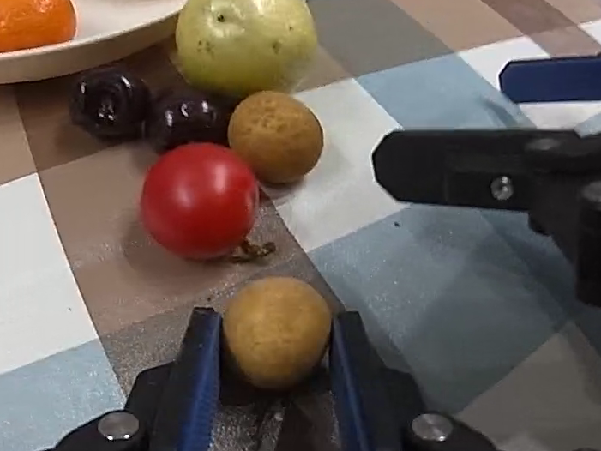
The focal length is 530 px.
Relative to the large pale guava near [245, 31], the small tan longan near [278, 333] is, in the camera's directions, 1.0 cm to the right, 8.0 cm down and 4.5 cm back.
the on-screen vertical direction for getting the red tomato near [201, 200] to the large pale guava near [245, 31] is up
